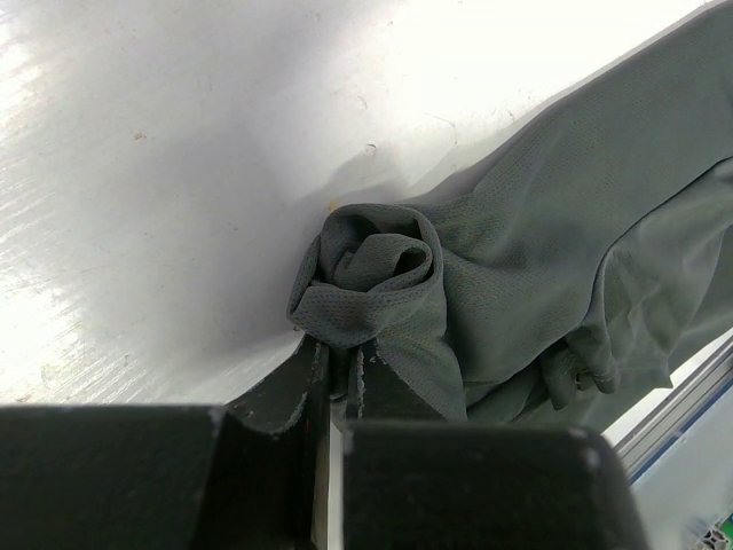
What's the length of the vector from the spot at pixel [84, 49] to the spot at pixel [578, 133]?
(1) 3.5 inches (2) 6.5 inches (3) 1.0 inches (4) 1.9 inches

2

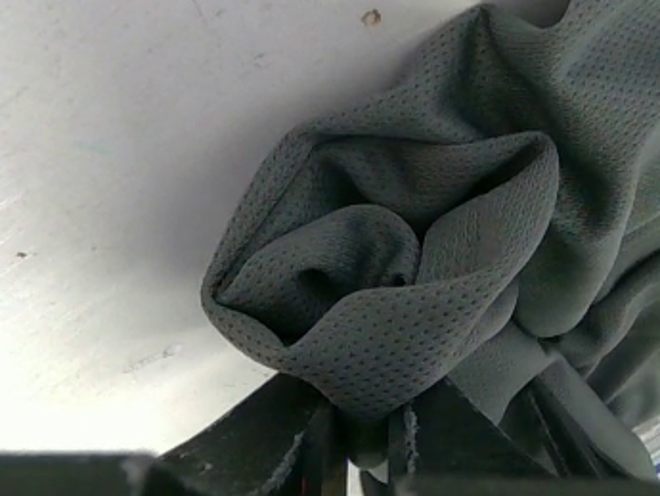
What's the length of the vector from the spot at pixel [286, 182] to the spot at pixel [354, 449]?
(1) 3.3 inches (2) 0.9 inches (3) 0.4 inches (4) 1.7 inches

4

